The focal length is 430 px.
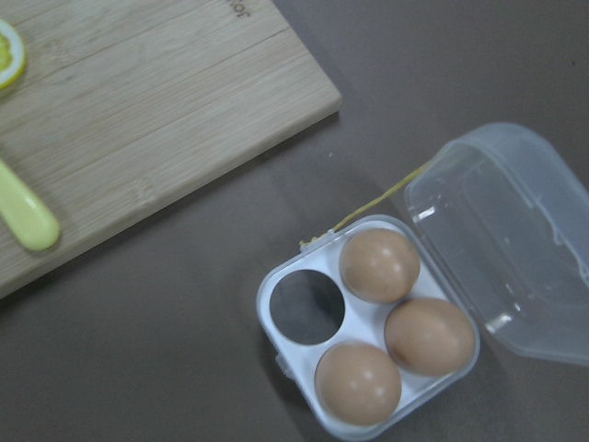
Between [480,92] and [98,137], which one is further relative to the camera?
[480,92]

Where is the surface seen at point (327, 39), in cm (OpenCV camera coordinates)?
(2.4, -13.7, 31.7)

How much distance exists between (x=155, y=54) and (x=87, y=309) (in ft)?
0.55

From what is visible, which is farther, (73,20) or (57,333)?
(73,20)

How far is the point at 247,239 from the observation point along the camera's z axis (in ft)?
0.90

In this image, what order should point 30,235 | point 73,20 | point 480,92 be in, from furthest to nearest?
point 480,92, point 73,20, point 30,235

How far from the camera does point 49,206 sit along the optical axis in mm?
250

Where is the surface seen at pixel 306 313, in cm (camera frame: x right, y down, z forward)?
(0.7, 5.5, 26.3)

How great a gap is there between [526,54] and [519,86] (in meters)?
0.03

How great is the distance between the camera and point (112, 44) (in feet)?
0.92

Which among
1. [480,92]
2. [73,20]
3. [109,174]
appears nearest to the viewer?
[109,174]

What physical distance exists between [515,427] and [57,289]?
0.29 meters

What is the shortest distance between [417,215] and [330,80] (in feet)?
0.37

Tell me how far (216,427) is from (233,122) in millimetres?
184

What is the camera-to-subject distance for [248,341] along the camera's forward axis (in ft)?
0.85

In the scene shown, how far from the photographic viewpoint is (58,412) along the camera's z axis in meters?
0.24

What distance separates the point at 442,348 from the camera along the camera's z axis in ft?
0.69

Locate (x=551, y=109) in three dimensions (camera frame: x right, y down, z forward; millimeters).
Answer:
(192, -86, 319)

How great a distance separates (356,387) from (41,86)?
0.850ft

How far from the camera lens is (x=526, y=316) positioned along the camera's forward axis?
222 millimetres

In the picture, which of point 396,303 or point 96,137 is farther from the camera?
point 96,137

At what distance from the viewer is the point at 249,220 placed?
27.7 cm

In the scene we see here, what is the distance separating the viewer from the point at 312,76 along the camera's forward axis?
28.9 cm
